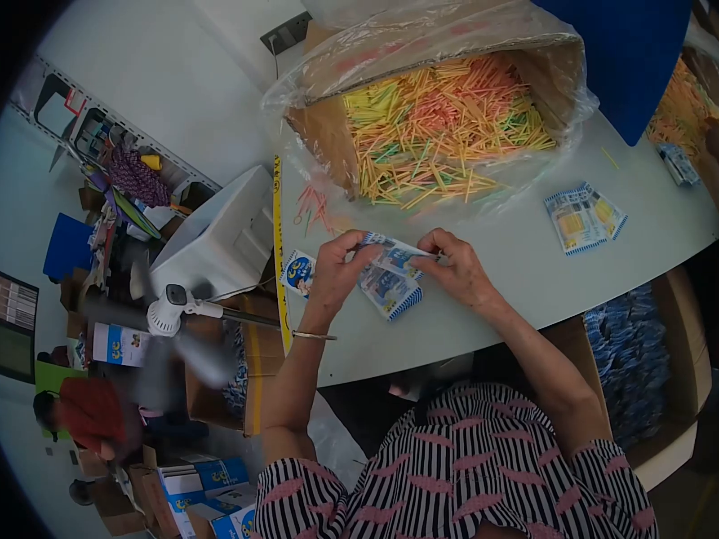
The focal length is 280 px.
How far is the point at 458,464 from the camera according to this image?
23.2 cm

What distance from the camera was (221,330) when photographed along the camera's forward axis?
3.847ft

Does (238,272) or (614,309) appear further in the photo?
(238,272)

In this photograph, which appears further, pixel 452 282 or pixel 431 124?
pixel 431 124

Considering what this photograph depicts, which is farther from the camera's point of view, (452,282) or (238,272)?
(238,272)

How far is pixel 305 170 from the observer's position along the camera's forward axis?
369mm

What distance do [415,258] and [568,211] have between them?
0.270m

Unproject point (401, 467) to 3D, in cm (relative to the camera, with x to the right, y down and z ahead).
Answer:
(4.1, 22.1, 24.8)

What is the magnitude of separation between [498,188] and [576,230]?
5.80 inches

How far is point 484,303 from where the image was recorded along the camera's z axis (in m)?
0.294

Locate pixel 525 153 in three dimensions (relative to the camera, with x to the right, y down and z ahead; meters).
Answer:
(0.282, -0.209, 0.387)

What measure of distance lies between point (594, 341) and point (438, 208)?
0.463 m

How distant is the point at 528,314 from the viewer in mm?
380

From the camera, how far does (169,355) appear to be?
548 mm

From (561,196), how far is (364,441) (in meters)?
0.640

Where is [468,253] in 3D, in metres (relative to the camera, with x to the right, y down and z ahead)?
(0.128, -0.020, 0.306)

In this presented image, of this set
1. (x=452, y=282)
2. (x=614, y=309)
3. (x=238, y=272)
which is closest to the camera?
(x=452, y=282)

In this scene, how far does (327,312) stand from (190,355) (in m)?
0.468

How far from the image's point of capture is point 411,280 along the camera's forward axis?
1.342ft

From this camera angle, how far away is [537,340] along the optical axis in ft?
0.900

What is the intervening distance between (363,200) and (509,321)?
1.081ft

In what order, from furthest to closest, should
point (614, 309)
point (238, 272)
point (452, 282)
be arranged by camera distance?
point (238, 272), point (614, 309), point (452, 282)

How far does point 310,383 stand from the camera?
35.2 cm
